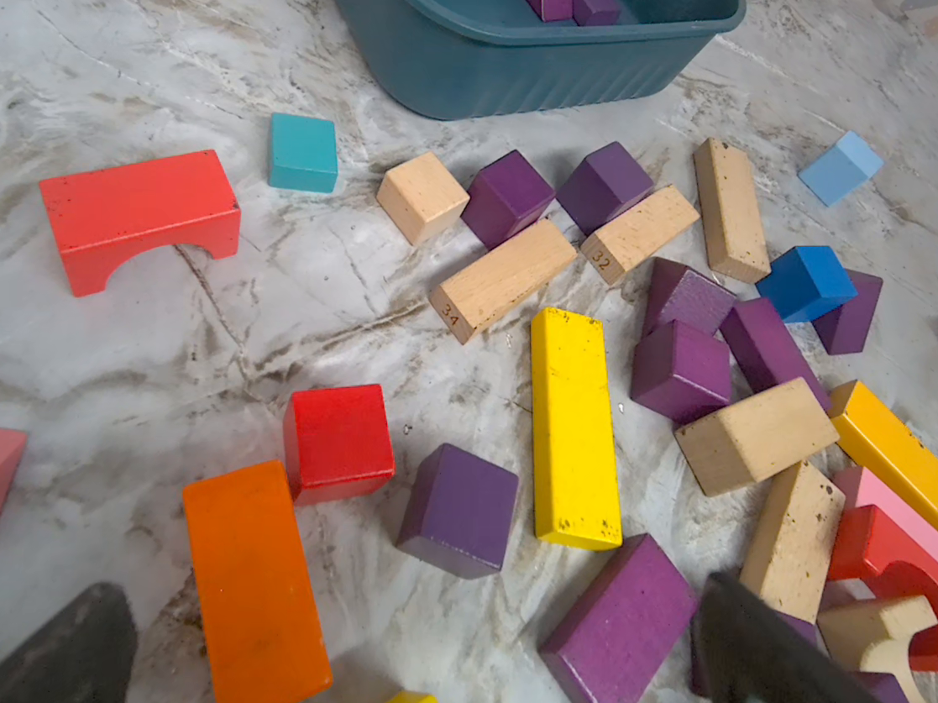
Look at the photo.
Q1. Say the depth of the orange block at pixel (259, 615). No need to be exact. Write numbers in words.
A1. Six inches

Q2. Is the gap between the fingertips and the purple bar at pixel (606, 650) smaller than 12 inches? (Y/N)
A2. Y

Q3. Estimate how far from the lens the bright blue wooden cube at pixel (808, 285) is. No need to be exact. Write numbers in words.
A3. Twelve inches

Q4. does the tool need to go right to center on the orange block at pixel (259, 615)
(Y/N)
A4. N

Q5. From the fingertips, how far forward (along the gripper axis) is the light blue block at pixel (299, 135)? No need to be exact. Write numbers in words.
A5. Seven inches

Q6. The bright blue wooden cube at pixel (808, 285) is to the right of the end effector, true? (Y/N)
A6. Y

